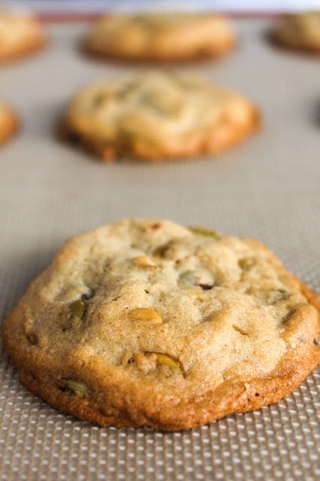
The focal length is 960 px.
[request] For this image, is point (96,105) less than 10in away from the camera? Return a boolean.
[reply] False
[request] distance camera the cookie at (157,117)
[reply] 13.0in.
[request] Given 27in, is point (188,23) nearer the camera than that? Return a boolean.
[reply] True
[request] Determine whether the pumpkin seed embedded in cookie at (206,232) is positioned at a distance of less than 20in from the camera. Return a boolean.
[reply] True
